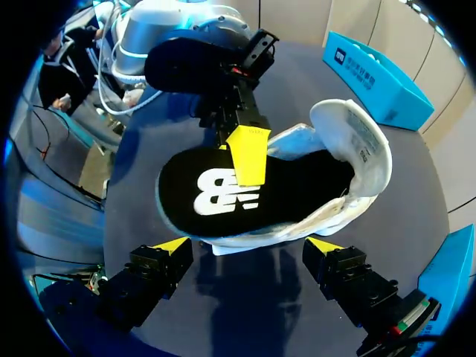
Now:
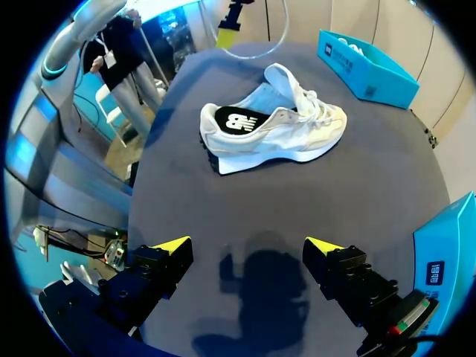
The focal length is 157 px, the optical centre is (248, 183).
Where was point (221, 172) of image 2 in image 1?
[217, 255]
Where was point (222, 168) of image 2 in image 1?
[219, 252]
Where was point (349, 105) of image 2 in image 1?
hidden
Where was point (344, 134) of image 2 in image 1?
hidden
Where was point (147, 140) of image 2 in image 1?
[111, 180]
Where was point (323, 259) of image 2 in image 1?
on the gripper
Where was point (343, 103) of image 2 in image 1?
hidden
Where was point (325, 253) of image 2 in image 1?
on the gripper
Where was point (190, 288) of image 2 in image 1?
out of view
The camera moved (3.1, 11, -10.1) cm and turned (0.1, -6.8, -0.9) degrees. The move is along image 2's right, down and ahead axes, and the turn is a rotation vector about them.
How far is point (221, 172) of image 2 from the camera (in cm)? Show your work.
Same point in image 1: (217, 255)
Lens distortion: too large to triangulate
Depth ≈ 28.4 cm
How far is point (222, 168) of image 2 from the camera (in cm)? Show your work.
Same point in image 1: (219, 252)
Lens distortion: too large to triangulate
Depth ≈ 27.9 cm
